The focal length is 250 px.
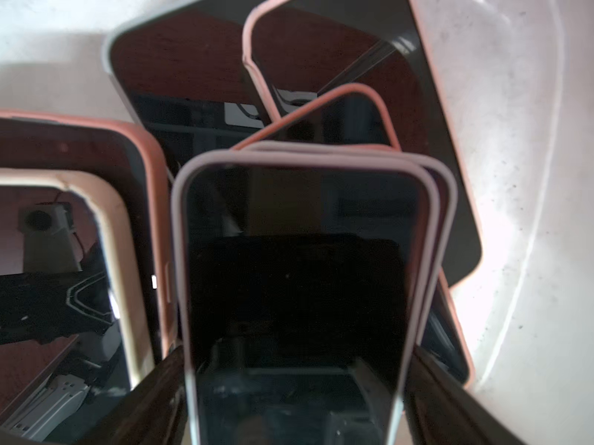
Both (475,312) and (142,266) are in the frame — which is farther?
(475,312)

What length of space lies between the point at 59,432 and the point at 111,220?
0.096 meters

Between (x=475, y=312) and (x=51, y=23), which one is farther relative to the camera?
(x=475, y=312)

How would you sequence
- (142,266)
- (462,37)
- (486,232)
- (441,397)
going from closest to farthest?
(441,397)
(142,266)
(462,37)
(486,232)

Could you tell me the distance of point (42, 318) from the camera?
0.089m

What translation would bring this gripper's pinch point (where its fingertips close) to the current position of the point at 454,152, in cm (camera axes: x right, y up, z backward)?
(8.0, 8.2, -3.1)

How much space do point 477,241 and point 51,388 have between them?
0.209 meters

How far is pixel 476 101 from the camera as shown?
4.93 inches

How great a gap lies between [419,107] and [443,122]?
15mm

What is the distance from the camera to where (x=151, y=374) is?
0.251ft

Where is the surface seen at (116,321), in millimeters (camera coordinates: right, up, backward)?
(-67, -34, -91)

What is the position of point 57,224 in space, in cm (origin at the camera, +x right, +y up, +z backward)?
(-7.9, -0.1, -8.0)

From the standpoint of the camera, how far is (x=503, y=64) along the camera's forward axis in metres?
0.119

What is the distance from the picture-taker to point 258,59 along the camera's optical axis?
0.095 m

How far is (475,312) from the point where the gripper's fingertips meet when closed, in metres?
0.128

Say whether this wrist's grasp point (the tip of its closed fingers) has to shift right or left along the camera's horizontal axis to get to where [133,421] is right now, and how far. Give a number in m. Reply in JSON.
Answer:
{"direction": "left", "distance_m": 0.040}

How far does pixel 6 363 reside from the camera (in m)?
0.095

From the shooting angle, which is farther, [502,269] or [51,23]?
[502,269]

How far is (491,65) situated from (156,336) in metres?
0.190

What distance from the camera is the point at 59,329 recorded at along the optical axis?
91 millimetres

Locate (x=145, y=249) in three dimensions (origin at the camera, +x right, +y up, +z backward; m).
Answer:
(-0.056, -0.009, -0.091)

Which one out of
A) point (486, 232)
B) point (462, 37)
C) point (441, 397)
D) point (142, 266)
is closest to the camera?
point (441, 397)

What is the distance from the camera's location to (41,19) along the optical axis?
10.7cm

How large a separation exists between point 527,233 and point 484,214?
0.025 metres

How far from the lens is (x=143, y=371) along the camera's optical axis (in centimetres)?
10.0

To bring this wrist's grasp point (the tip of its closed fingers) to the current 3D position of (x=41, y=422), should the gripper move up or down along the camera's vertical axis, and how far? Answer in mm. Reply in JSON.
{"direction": "down", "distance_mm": 29}

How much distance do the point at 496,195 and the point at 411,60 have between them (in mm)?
82
